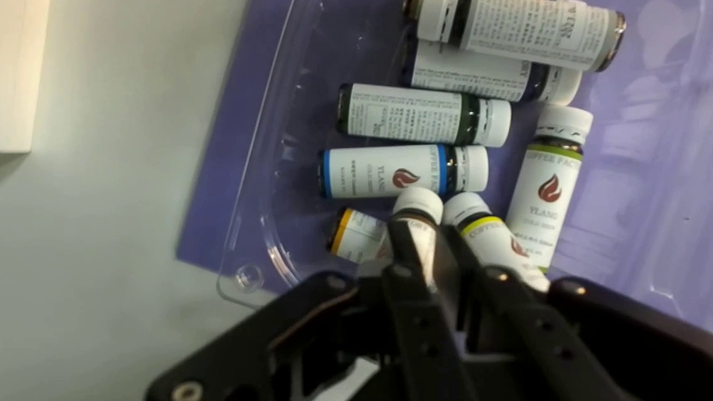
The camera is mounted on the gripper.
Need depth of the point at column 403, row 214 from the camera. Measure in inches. about 7.2 in
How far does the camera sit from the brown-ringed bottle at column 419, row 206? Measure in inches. about 7.6 in
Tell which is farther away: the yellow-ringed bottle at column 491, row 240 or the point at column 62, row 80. the point at column 62, row 80
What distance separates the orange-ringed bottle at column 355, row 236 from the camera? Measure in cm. about 21.7 cm
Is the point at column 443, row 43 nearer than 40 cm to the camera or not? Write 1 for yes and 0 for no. 1
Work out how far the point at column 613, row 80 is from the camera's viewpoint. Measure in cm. about 22.5 cm
